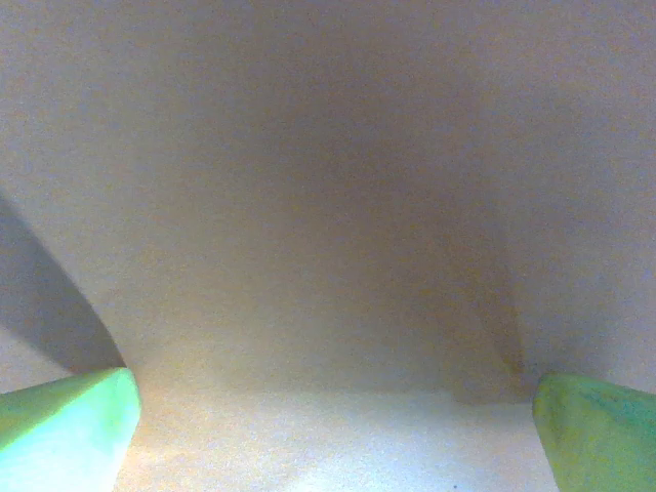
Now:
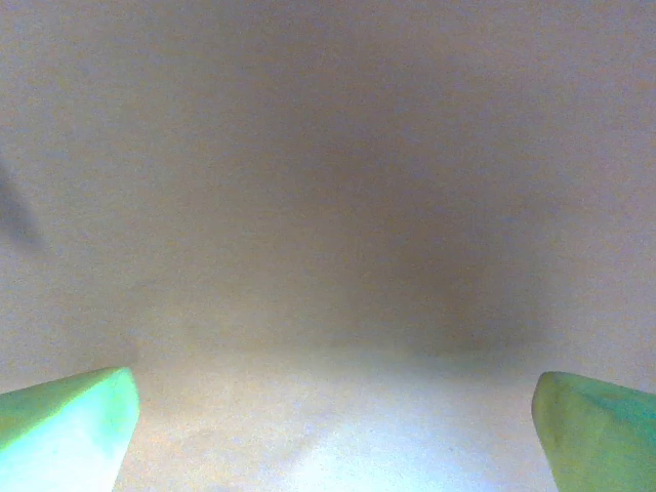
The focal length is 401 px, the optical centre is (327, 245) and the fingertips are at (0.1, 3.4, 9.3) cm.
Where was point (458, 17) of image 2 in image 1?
out of view
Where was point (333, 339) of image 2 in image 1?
[328, 365]
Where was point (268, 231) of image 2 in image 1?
[260, 239]
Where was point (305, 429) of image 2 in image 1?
[293, 459]
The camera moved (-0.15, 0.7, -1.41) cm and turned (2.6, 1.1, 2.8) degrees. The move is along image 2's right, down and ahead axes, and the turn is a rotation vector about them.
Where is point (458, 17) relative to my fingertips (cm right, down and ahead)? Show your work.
In image 1: out of view, so can't triangulate
Estimated depth ≈ 9.3 cm
Right of the camera = (x − centre x) × depth / focal length = (458 − 327) × 9.3 / 401 = 3.0 cm
Down from the camera = (y − centre y) × depth / focal length = (17 − 245) × 9.3 / 401 = -5.3 cm
From the fingertips = (right, down, depth) − fingertips = (3.0, -5.3, 9.3) − (0.1, 3.4, 9.3) = (2.9, -8.7, 0.0) cm
Between the fingers? no
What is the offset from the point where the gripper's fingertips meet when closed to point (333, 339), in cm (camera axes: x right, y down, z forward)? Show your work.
In image 1: (328, 365)
Lens distortion: small
Without the rotation = (328, 365) rotated by (-2.6, -1.1, -2.8) degrees = (327, 385)
Disparity in y = 385 − 339 = 46 px
Pixels from centre = 385 − 245 = 140 px
Depth = (focal length × move down − pixels from centre × move ahead) / disparity = (401 × 0.7 − 140 × (-1.41)) / 46 = (280.7 − (-197.4)) / 46 = 478.1 / 46 = 10.4 cm
Right of the camera = (x − centre x) × depth / focal length = (333 − 327) × 10.4 / 401 = 0.2 cm
Down from the camera = (y − centre y) × depth / focal length = (339 − 245) × 10.4 / 401 = 2.4 cm
From the fingertips = (right, down, depth) − fingertips = (0.2, 2.4, 10.4) − (0.1, 3.4, 9.3) = (0.1, -1.0, 1.1) cm
Between the fingers? maybe
